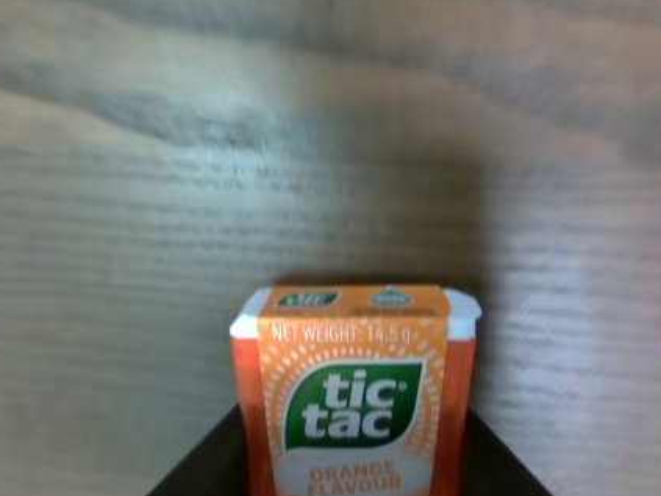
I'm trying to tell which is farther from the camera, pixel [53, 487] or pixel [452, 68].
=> pixel [53, 487]
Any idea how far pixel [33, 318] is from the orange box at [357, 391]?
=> about 7.1 cm
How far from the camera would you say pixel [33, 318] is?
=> about 10.5 cm
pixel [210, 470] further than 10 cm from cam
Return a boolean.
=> false
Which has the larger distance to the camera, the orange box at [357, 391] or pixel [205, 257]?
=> pixel [205, 257]
